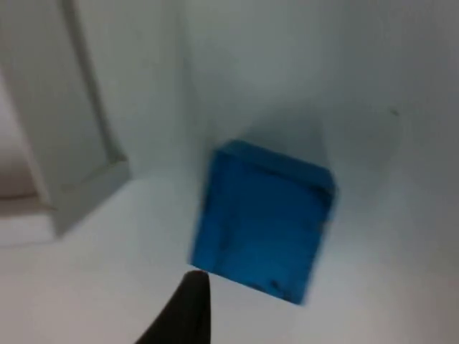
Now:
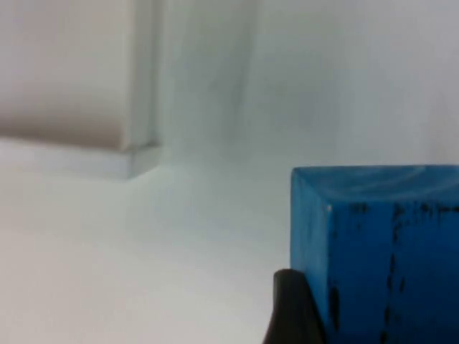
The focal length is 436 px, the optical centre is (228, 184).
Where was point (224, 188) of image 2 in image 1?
hidden
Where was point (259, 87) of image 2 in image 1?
[214, 60]
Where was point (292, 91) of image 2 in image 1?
[254, 52]
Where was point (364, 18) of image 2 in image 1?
out of view
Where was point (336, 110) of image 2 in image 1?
[313, 59]
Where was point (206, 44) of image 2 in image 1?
[140, 28]
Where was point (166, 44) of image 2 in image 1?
[99, 43]
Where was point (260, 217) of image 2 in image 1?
hidden
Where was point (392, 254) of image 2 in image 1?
moved
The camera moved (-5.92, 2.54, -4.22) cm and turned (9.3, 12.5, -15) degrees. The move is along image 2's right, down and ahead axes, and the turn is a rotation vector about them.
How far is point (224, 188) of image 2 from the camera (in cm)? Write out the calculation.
Match in image 1: hidden, so can't triangulate
Depth by eye: about 25.6 cm
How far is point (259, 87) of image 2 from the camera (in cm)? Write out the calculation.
Match in image 1: (214, 60)
Lens distortion: small
Without the rotation = (214, 60) rotated by (-9.3, -12.5, 15) degrees = (143, 119)
Parallax in x = 143 - 259 = -116 px
Pixels from centre = 143 - 228 = -85 px
Depth = (focal length * move right - pixels from centre * move ahead) / parallax = (436 * (-5.92) - (-85) * (-4.22)) / (-116) = (-2581.12 - 358.7) / (-116) = -2939.82 / (-116) = 25.3 cm
